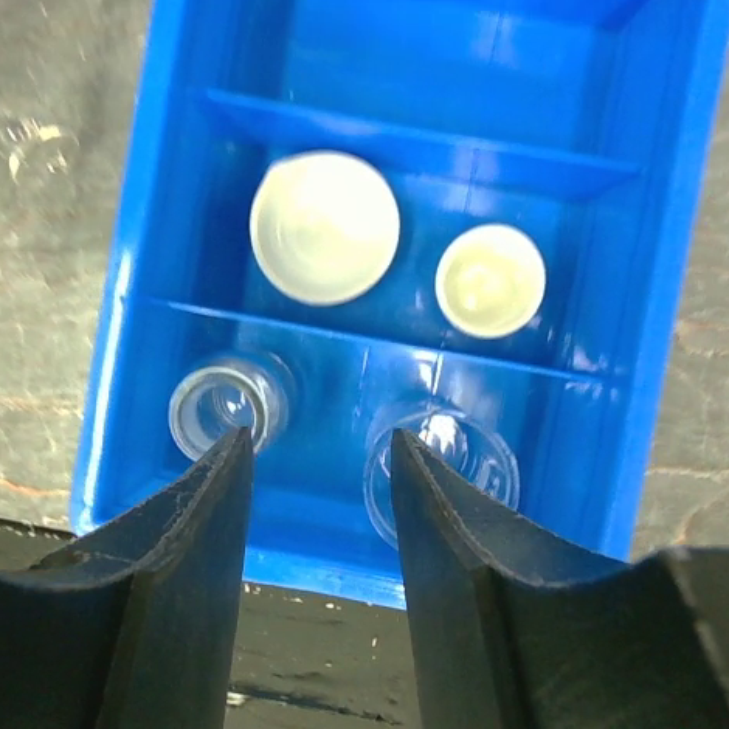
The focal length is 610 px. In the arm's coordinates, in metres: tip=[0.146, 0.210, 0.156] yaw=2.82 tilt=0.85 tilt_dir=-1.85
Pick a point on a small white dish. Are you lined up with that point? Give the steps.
Small white dish: pixel (326, 217)
Spot straight below the gripper: (338, 396)
Offset right in the image ≈ -0.003 m
Offset up in the image ≈ 0.080 m
Image right, in the arm's axes = (cos(yaw), sin(yaw)) = (cos(2.82), sin(2.82)) = (-0.949, 0.316)
Image up, in the arm's axes = (-sin(yaw), cos(yaw)) = (-0.316, -0.949)
Move = offset right * image right + offset up * image up = -0.003 * (-0.949, 0.316) + 0.080 * (-0.316, -0.949) = (-0.022, -0.077) m
Target = tip + move = (0.146, 0.210) + (-0.022, -0.077) = (0.124, 0.133) m
Distance to move = sqrt((-0.022)^2 + (-0.077)^2) = 0.080 m
Lined up (within 0.02 m)? 0.080 >= 0.02, so no
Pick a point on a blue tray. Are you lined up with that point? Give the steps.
Blue tray: pixel (546, 110)
Spot straight below the gripper: (338, 396)
Offset right in the image ≈ 0.101 m
Offset up in the image ≈ 0.135 m
Image right, in the arm's axes = (cos(yaw), sin(yaw)) = (cos(2.82), sin(2.82)) = (-0.949, 0.316)
Image up, in the arm's axes = (-sin(yaw), cos(yaw)) = (-0.316, -0.949)
Move = offset right * image right + offset up * image up = 0.101 * (-0.949, 0.316) + 0.135 * (-0.316, -0.949) = (-0.139, -0.096) m
Target = tip + move = (0.146, 0.210) + (-0.139, -0.096) = (0.007, 0.114) m
Distance to move = sqrt((-0.139)^2 + (-0.096)^2) = 0.169 m
Lined up (within 0.02 m)? 0.169 >= 0.02, so no
